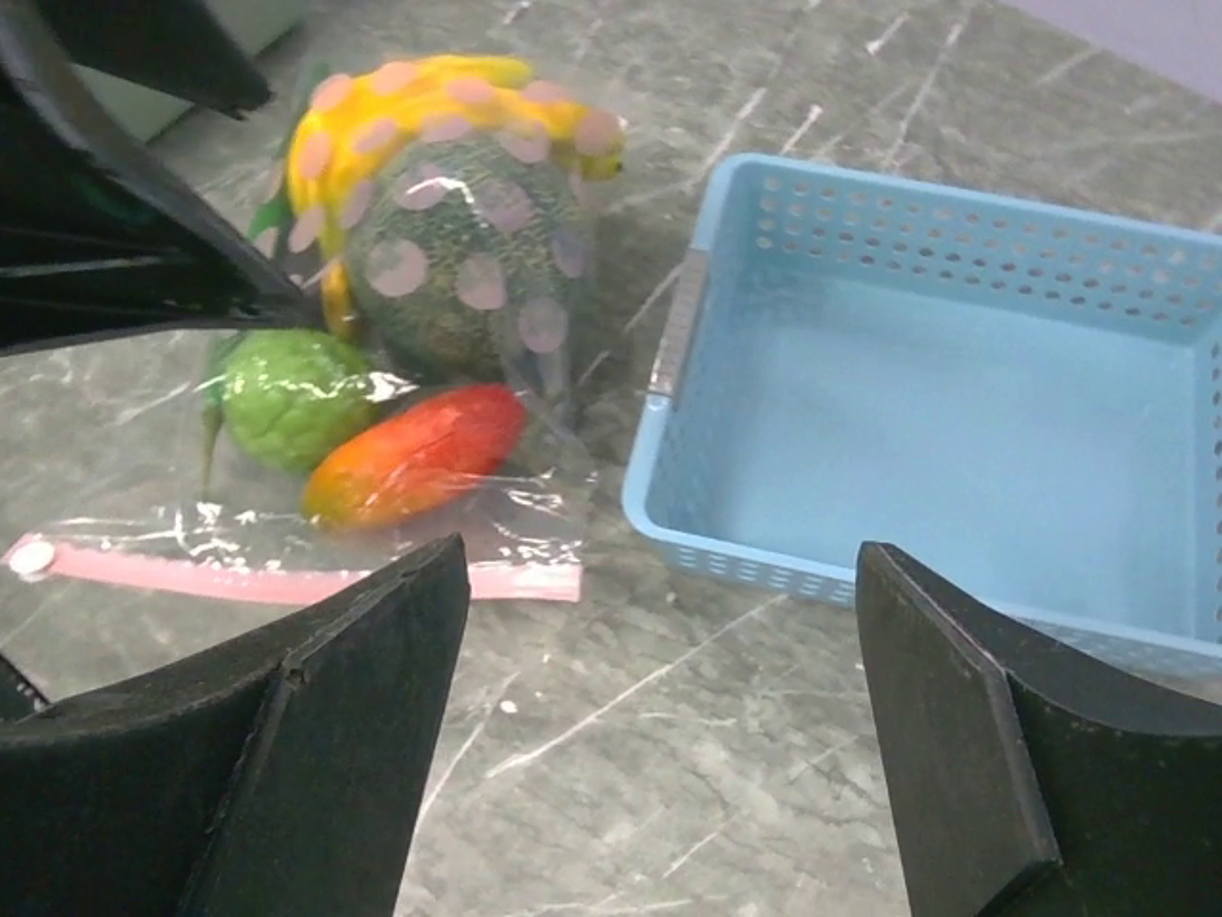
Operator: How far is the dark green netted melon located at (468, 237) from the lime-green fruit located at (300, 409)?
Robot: 11 centimetres.
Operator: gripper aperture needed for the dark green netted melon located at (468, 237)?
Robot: 11 centimetres.
